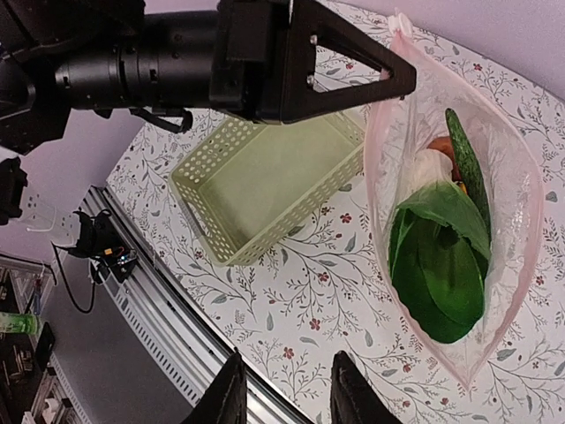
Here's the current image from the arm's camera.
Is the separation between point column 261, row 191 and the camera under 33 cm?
No.
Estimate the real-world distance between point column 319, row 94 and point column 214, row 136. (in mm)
Approximately 397 mm.
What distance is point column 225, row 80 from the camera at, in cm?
Approximately 10.6 cm.
